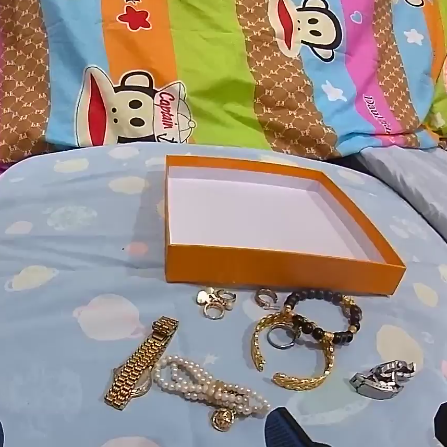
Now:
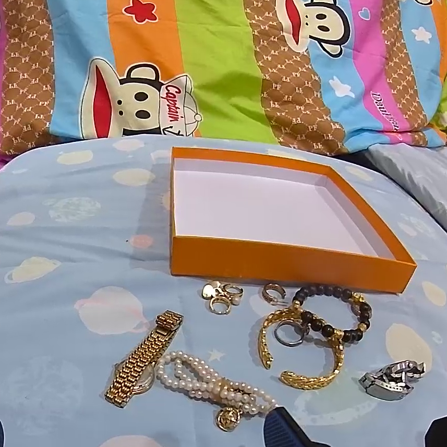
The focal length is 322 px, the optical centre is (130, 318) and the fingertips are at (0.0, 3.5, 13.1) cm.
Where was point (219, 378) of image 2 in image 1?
[214, 380]
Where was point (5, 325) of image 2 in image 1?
[6, 332]
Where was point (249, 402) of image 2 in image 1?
[242, 403]
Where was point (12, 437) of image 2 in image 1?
[13, 440]
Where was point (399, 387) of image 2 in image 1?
[389, 387]
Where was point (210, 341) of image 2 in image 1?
[205, 345]
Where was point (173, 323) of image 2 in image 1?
[169, 328]
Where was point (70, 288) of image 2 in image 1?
[68, 295]
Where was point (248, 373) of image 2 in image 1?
[241, 375]
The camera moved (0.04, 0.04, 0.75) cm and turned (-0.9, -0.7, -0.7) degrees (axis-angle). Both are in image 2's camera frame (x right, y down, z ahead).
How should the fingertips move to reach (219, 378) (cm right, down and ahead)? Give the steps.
Same point in image 1: (214, 380)
Lens distortion: small
Without the rotation = (214, 380) rotated by (0.9, 0.7, 0.7) degrees = (217, 376)
Disparity in x = 217 - 219 = -2 px, too small to triangulate
Depth ≈ 16.9 cm
Right of the camera ≈ 4.9 cm
Down from the camera ≈ 3.3 cm
From the fingertips = (right, down, depth) - fingertips = (4.9, 3.3, 16.9) - (0.0, 3.5, 13.1) = (4.9, -0.2, 3.8) cm
Would closing now pinch that exact spot? no
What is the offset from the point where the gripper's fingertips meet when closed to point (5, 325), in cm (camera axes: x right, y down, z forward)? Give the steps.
Same point in image 1: (6, 332)
Lens distortion: small
Without the rotation = (6, 332) rotated by (0.9, 0.7, 0.7) degrees = (10, 325)
Disparity in x = 10 - 5 = 5 px, too small to triangulate
Depth ≈ 20.9 cm
Right of the camera ≈ -8.6 cm
Down from the camera ≈ 0.5 cm
From the fingertips = (right, down, depth) - fingertips = (-8.6, 0.5, 20.9) - (0.0, 3.5, 13.1) = (-8.6, -3.0, 7.8) cm
Would closing now pinch that exact spot? no
